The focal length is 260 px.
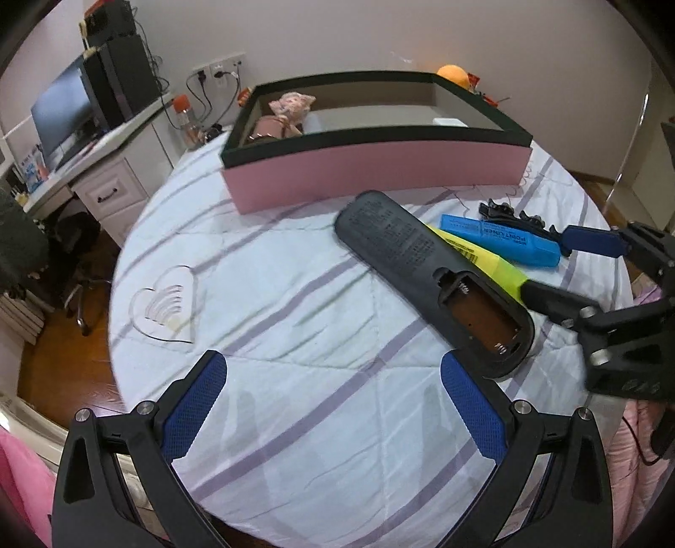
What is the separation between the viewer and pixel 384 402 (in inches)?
4.56

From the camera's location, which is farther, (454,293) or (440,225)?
(440,225)

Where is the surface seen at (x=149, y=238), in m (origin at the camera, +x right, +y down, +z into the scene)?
(-0.173, -0.036, 0.202)

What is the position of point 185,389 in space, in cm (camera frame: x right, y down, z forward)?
(-5.2, 4.0, 7.6)

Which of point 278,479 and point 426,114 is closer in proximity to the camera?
point 278,479

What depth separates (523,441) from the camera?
47 millimetres

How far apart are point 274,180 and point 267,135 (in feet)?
0.164

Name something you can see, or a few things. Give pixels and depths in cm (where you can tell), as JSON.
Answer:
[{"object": "pink box", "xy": [371, 173], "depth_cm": 19.4}, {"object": "monitor", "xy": [63, 114]}, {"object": "black remote", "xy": [426, 270], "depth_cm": 14.2}, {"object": "yellow highlighter", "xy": [485, 261], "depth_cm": 14.4}, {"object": "blue highlighter", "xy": [502, 240], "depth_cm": 15.4}, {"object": "black hair clip", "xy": [519, 219], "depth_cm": 16.5}]

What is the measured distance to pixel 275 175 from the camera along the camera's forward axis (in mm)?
185

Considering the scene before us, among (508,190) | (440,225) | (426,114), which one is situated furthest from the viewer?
(426,114)

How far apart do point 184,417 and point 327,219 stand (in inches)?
6.27

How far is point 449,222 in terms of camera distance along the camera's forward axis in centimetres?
16.9

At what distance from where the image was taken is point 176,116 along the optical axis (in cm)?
79.8

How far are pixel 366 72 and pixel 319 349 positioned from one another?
1.257ft

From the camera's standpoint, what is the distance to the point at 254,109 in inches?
10.82

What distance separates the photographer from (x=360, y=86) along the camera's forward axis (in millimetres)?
310

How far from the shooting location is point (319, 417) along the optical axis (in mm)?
113

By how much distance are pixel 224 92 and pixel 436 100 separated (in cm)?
100.7
